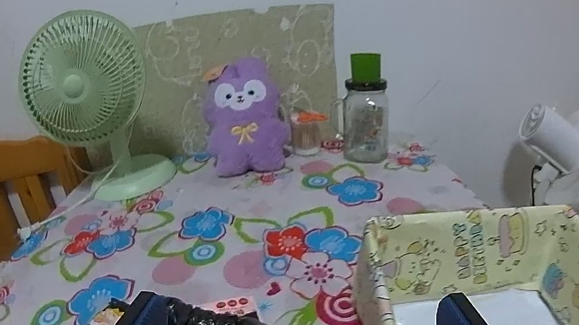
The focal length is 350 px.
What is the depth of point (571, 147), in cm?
57.7
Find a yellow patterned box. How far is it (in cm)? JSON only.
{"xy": [547, 252], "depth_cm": 26.3}
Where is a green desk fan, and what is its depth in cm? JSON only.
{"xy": [82, 66], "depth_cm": 40.6}
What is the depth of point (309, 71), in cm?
66.5
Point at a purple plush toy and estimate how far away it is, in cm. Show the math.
Pixel: (247, 135)
Opposite edges: (206, 120), (277, 112)
Size in pixels = √((277 − 206)² + (120 − 112)²) = 71 px
True size ≈ 12.7 cm
Distance = focal length × true size ÷ size in pixels = 350 × 12.7 ÷ 71 = 62.6 cm
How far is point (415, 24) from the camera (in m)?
0.63
